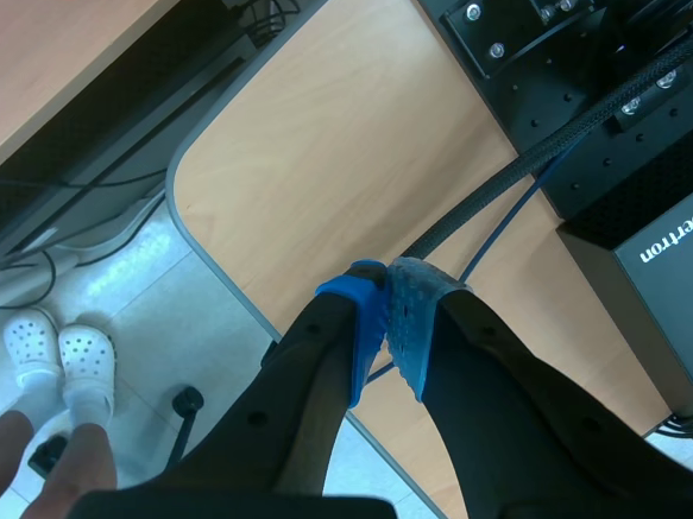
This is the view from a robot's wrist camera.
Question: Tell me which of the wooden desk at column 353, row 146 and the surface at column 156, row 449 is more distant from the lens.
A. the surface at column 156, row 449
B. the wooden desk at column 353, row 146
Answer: A

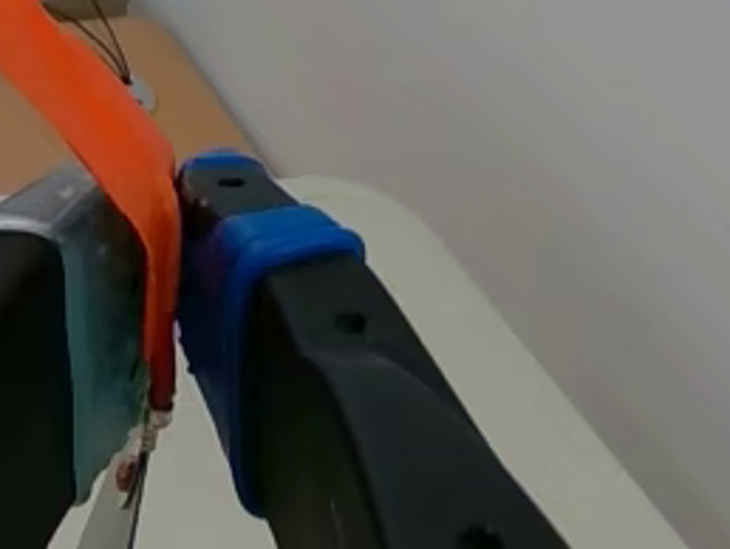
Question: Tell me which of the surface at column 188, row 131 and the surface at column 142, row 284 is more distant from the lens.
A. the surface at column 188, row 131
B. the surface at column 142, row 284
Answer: A

